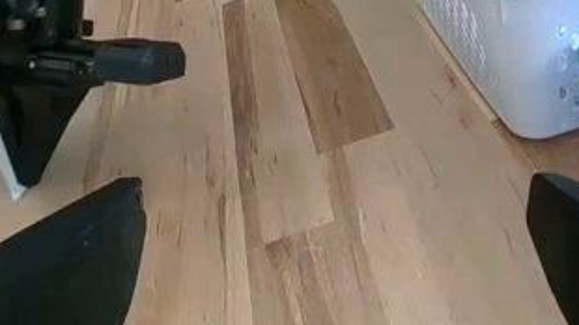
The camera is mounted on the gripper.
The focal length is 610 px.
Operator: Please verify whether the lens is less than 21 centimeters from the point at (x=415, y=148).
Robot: no
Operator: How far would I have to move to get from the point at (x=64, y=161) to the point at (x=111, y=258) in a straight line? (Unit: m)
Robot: 0.330
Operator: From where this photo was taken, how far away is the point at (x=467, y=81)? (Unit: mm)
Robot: 331
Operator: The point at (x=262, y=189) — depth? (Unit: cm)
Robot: 31.9
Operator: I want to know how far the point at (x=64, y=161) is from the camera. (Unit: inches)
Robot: 15.7
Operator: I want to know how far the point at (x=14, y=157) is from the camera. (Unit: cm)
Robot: 37.7
